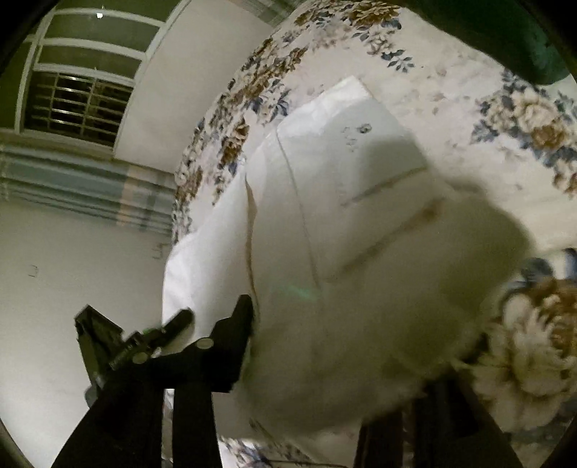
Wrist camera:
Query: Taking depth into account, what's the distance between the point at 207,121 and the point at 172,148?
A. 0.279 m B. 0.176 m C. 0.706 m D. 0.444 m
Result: D.
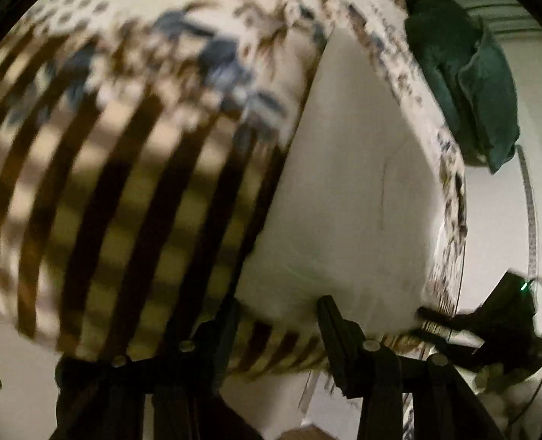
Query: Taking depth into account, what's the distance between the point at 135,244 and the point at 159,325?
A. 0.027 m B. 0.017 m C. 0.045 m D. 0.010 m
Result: C.
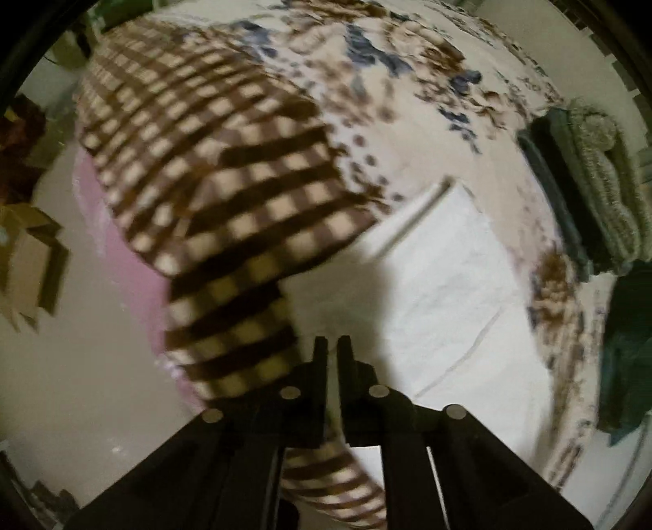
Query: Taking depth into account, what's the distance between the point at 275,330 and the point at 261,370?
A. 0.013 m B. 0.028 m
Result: B.
